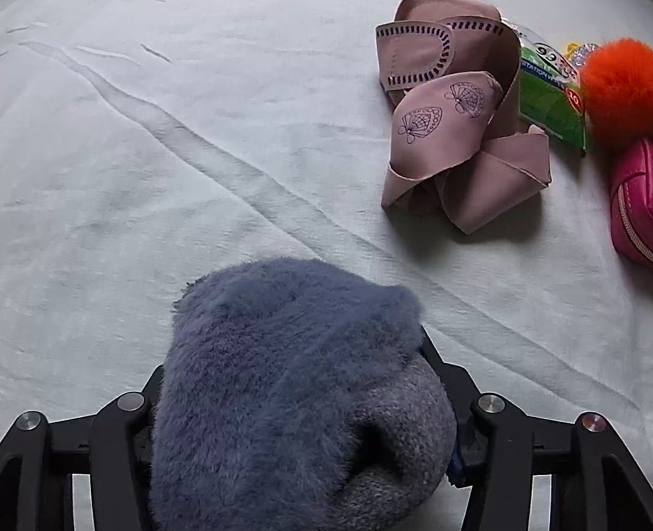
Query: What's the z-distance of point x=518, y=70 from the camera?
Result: 14.0 cm
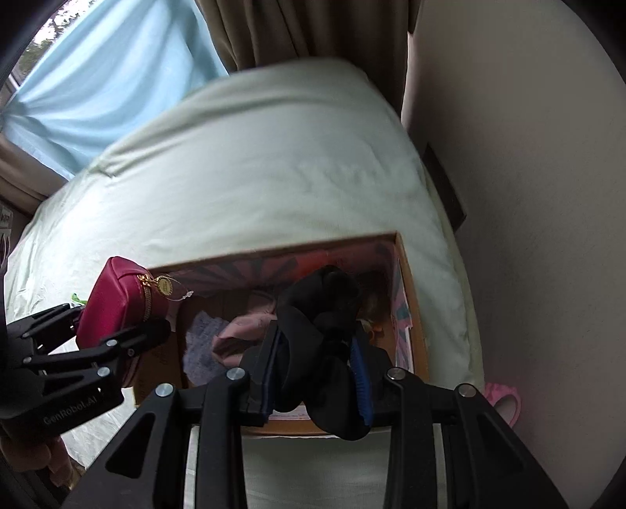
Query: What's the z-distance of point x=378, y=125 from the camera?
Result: 33.7 cm
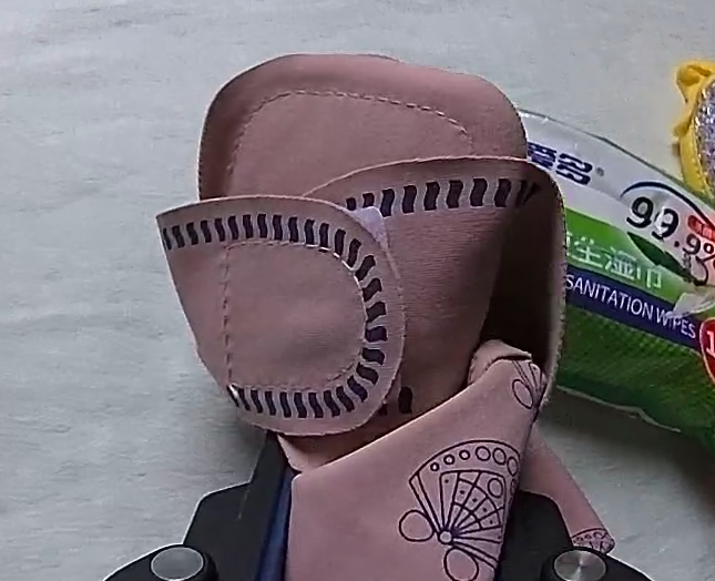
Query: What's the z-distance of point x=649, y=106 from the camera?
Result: 18.3 cm
